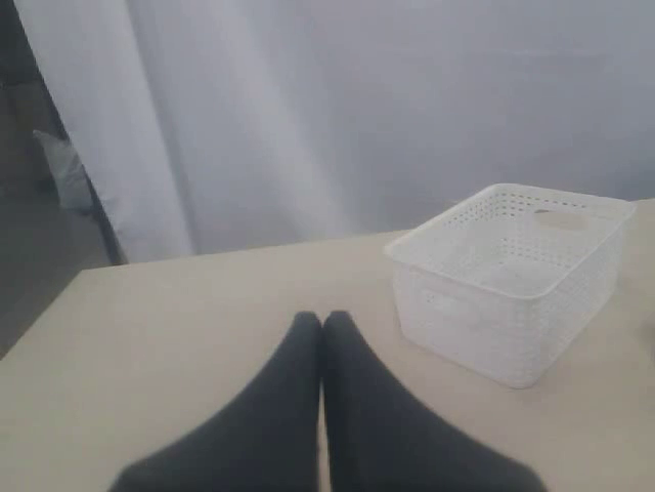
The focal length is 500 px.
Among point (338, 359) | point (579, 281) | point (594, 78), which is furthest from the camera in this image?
point (594, 78)

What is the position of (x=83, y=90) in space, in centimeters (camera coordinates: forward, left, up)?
(85.2, 40.6, 22.2)

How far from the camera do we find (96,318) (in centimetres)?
58.7

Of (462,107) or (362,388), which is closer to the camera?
(362,388)

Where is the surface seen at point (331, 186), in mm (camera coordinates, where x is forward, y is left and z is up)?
(956, -10, 72)

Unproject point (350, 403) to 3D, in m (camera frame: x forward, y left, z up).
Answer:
(0.077, -0.004, -0.027)

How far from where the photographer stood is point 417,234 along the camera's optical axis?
19.10 inches

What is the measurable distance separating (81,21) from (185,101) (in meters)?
0.20

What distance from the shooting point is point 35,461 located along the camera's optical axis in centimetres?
39.7

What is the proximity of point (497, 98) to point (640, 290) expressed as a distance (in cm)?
48.3

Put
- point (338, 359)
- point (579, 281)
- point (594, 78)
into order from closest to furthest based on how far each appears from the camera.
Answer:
1. point (338, 359)
2. point (579, 281)
3. point (594, 78)

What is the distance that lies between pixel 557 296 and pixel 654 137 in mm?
717

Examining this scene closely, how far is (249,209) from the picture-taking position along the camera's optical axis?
0.95 meters

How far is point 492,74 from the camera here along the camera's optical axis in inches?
34.36

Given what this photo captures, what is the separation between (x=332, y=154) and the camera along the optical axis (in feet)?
3.05

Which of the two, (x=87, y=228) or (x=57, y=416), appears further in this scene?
(x=87, y=228)

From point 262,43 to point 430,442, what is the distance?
856 millimetres

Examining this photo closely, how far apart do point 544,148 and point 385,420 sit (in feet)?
3.12

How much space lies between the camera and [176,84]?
859 millimetres

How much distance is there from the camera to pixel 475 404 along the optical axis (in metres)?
0.39

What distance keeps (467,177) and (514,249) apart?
36.7cm

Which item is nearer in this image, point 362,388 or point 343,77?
point 362,388

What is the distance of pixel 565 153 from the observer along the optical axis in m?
0.93
